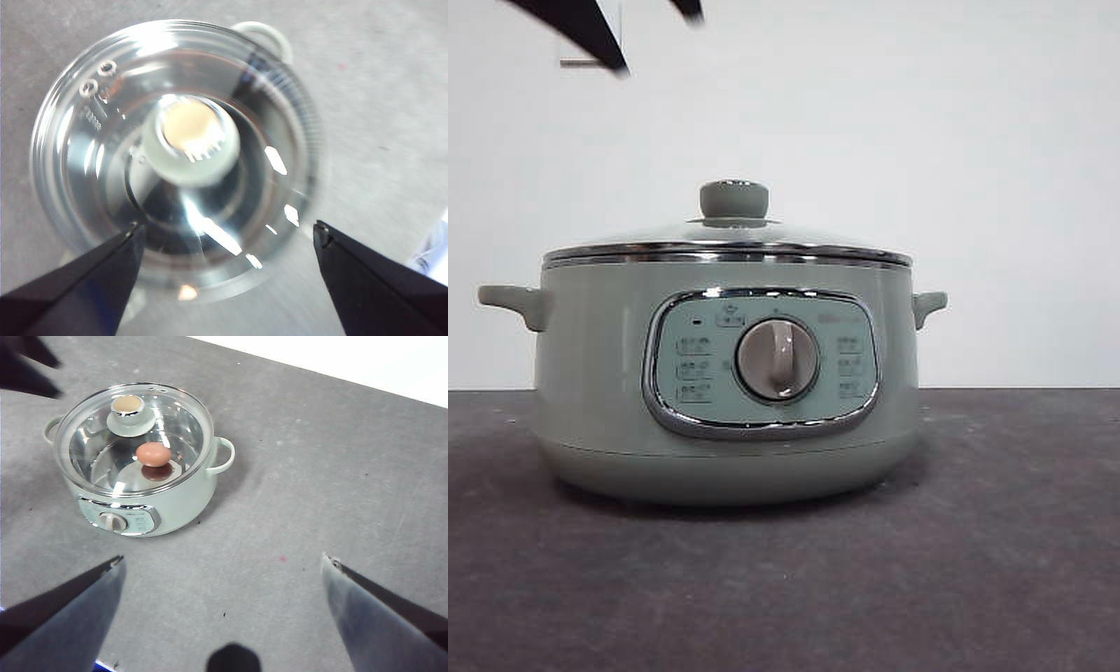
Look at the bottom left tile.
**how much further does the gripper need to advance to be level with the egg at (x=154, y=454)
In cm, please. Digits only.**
37.4

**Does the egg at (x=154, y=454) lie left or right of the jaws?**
left

